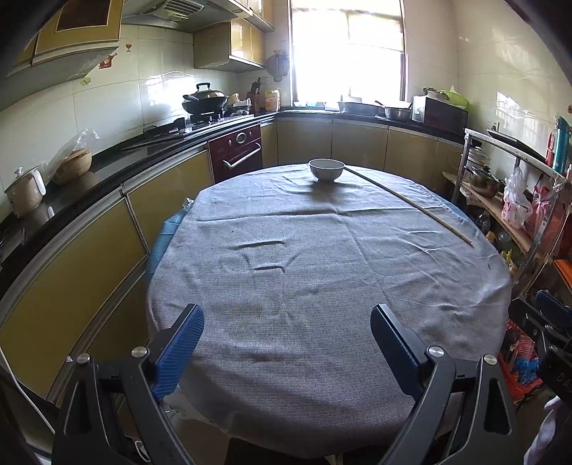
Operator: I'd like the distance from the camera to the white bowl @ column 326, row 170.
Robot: 63.6 centimetres
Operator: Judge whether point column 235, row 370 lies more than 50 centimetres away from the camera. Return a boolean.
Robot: false
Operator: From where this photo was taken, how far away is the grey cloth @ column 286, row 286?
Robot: 34.0 centimetres
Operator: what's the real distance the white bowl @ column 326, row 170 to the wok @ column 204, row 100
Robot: 91.2 centimetres
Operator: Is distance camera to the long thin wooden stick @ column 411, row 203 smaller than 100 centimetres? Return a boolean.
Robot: true
